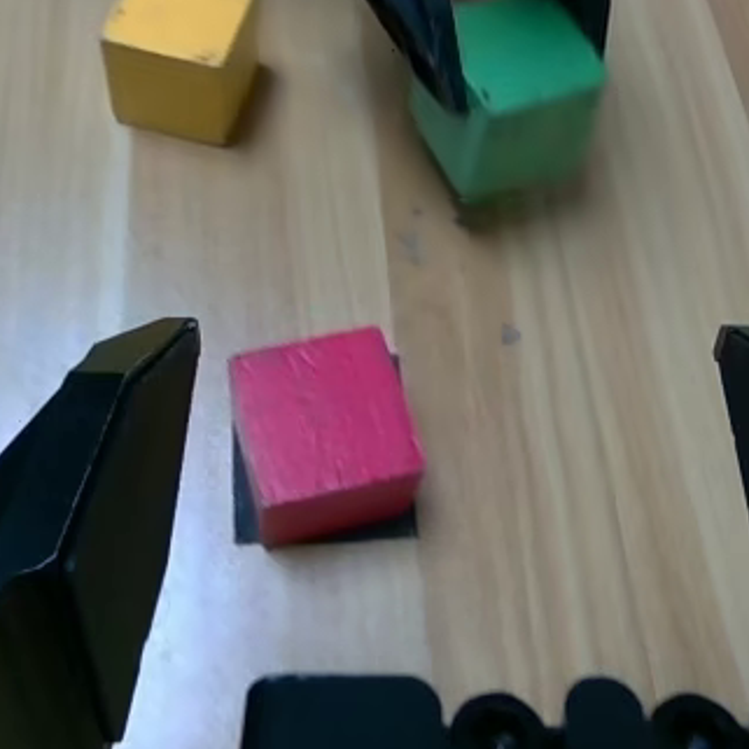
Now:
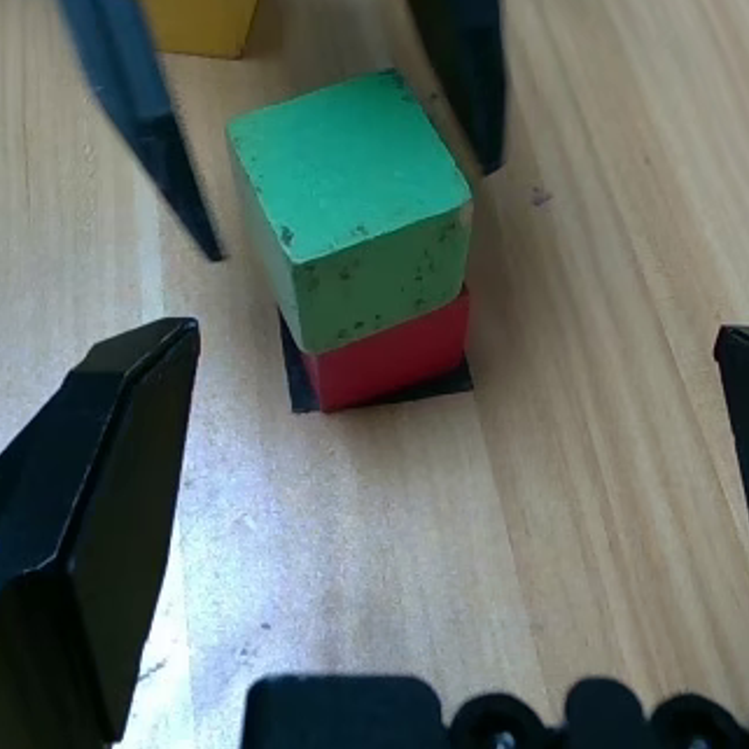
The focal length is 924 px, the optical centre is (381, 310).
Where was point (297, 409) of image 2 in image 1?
[239, 539]
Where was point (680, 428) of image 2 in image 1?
[616, 602]
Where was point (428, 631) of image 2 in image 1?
out of view
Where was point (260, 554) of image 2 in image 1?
[183, 692]
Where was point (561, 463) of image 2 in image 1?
[494, 626]
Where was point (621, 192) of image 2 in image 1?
[590, 339]
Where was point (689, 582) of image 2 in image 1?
out of view
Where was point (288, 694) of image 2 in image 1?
on the gripper
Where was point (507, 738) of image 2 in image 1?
on the gripper
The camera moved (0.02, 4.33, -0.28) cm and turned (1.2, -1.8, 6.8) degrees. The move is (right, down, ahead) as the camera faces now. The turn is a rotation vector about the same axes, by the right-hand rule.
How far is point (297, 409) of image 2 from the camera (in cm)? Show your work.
Match in image 1: (239, 539)
Lens distortion: small
Without the rotation = (239, 539) rotated by (-1.2, 1.8, -6.8) degrees = (297, 572)
Shift in y = 572 - 409 = 163 px
Pixels from centre = 572 - 310 = 262 px
Depth = (focal length * move down - pixels from centre * move ahead) / shift = (924 * 4.33 - 262 * (-0.28)) / 163 = (4000.92 - (-73.36)) / 163 = 4074.28 / 163 = 25.0 cm
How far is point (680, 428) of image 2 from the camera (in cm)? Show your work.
Match in image 1: (616, 602)
Lens distortion: small
Without the rotation = (616, 602) rotated by (-1.2, 1.8, -6.8) degrees = (684, 594)
Shift in y = 594 - 428 = 166 px
Pixels from centre = 594 - 310 = 284 px
Depth = (focal length * move down - pixels from centre * move ahead) / shift = (924 * 4.33 - 284 * (-0.28)) / 166 = (4000.92 - (-79.52)) / 166 = 4080.44 / 166 = 24.6 cm
